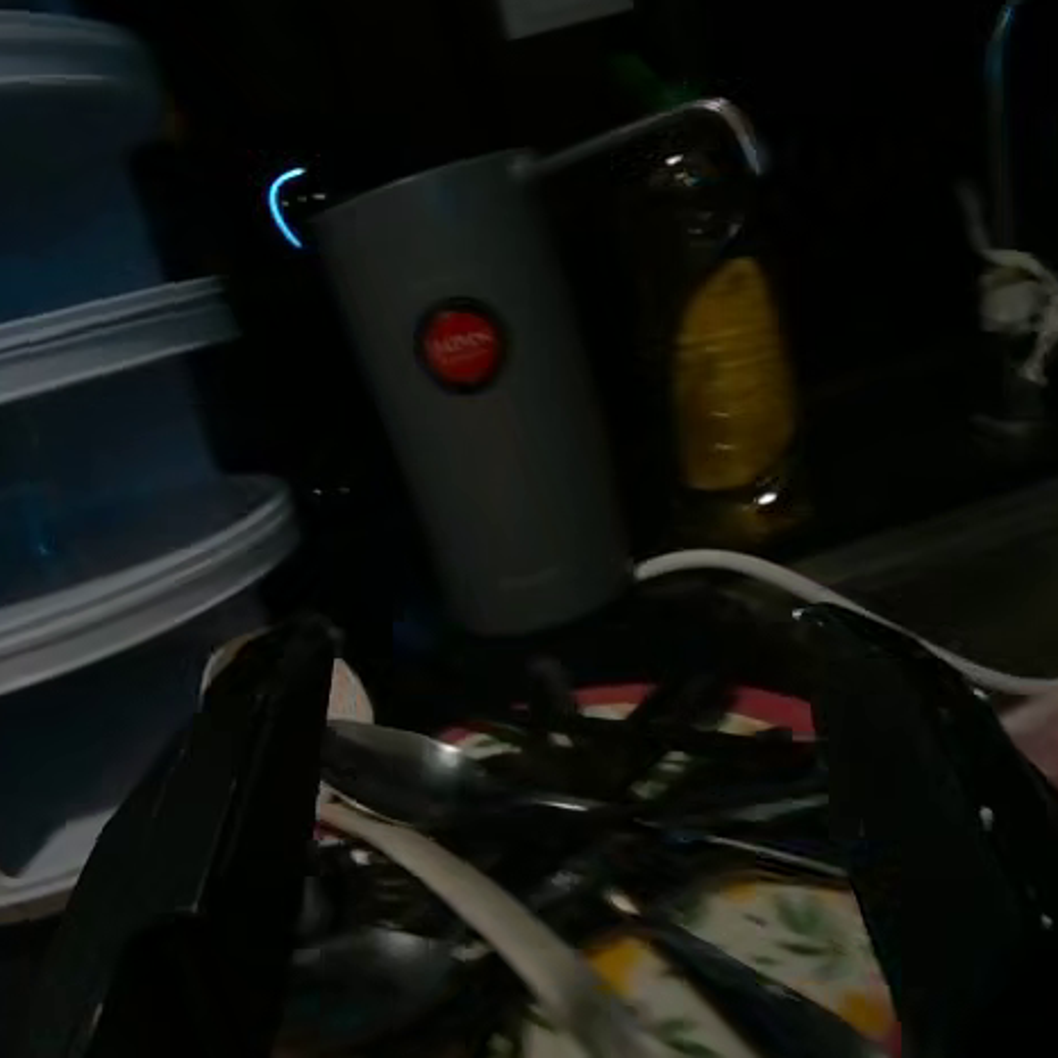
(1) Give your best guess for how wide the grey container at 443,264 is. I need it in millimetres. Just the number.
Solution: 104
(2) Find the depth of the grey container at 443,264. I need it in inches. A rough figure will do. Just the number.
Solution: 17
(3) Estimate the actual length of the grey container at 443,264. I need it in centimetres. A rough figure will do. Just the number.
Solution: 24
